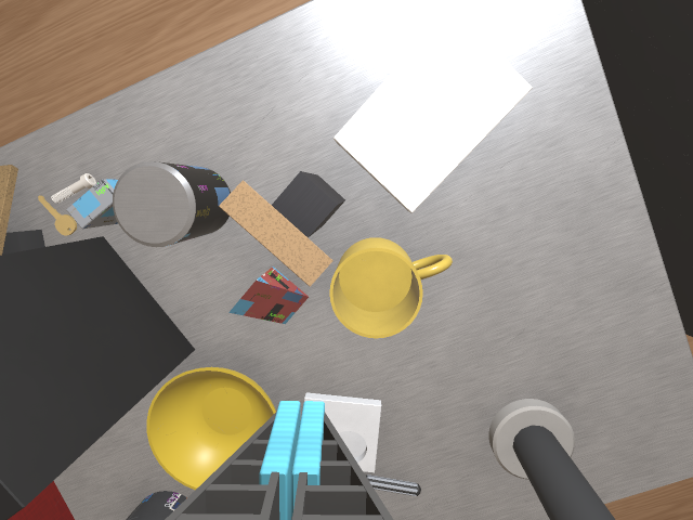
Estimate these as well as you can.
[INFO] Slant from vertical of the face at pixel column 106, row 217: 0°
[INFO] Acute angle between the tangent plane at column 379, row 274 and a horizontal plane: 0°
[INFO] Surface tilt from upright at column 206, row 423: 85°
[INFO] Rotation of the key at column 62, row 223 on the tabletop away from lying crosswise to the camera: 50°
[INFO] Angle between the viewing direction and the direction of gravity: 10°
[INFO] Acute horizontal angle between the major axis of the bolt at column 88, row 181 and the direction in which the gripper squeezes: 28°
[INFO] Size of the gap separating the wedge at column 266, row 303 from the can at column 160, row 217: 70 mm
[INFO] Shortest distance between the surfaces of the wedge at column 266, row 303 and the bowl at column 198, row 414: 62 mm
